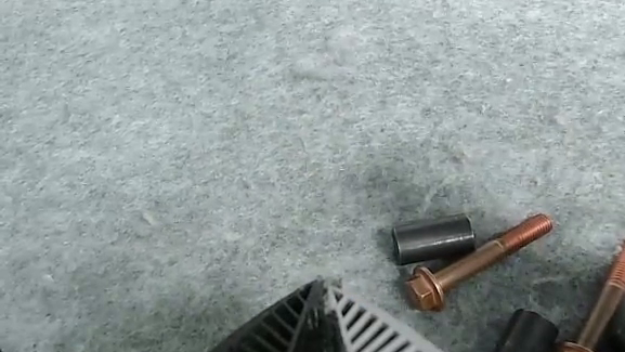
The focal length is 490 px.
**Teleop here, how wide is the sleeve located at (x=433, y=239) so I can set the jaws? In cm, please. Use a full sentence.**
Side to side, the width of the sleeve located at (x=433, y=239) is about 1.7 cm.

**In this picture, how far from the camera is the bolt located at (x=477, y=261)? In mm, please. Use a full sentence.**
In camera coordinates, the bolt located at (x=477, y=261) has a depth of 203 mm.

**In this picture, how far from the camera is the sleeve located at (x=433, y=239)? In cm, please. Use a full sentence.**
The camera is separated from the sleeve located at (x=433, y=239) by 20.6 cm.

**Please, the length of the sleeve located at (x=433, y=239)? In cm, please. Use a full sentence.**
In the real world, the longest dimension of the sleeve located at (x=433, y=239) is about 3.4 cm.

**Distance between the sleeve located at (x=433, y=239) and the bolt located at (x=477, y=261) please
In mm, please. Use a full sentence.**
The straight-line distance between the sleeve located at (x=433, y=239) and the bolt located at (x=477, y=261) is 20 mm.

